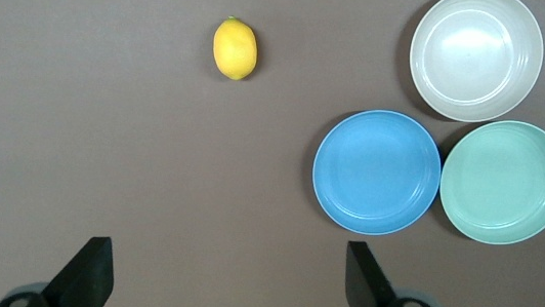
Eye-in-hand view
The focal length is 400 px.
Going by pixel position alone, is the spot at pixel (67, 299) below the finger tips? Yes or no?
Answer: Yes
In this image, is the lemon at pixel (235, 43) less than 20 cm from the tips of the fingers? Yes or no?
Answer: No
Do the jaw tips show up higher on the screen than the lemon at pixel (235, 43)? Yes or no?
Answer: No
